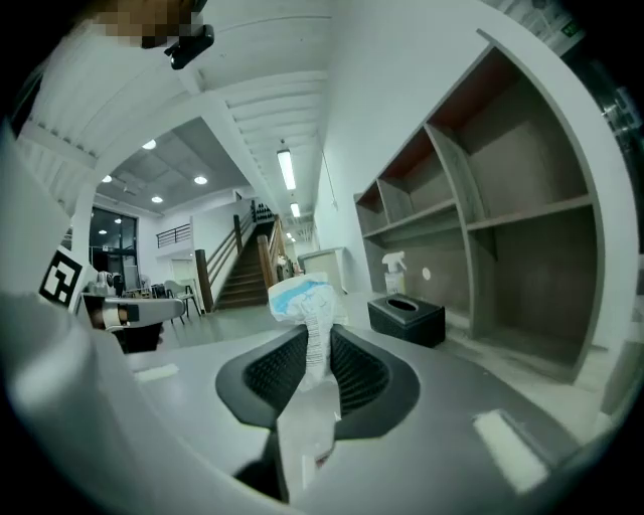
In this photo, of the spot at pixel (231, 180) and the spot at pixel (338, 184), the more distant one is the spot at pixel (231, 180).
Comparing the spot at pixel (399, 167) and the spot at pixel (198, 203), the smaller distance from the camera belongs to the spot at pixel (399, 167).
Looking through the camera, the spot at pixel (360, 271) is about 4.7 feet away.
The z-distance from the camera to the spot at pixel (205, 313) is 8.0 feet.
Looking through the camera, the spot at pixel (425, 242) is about 1.7 feet away.
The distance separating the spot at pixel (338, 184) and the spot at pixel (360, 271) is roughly 3.1 feet.
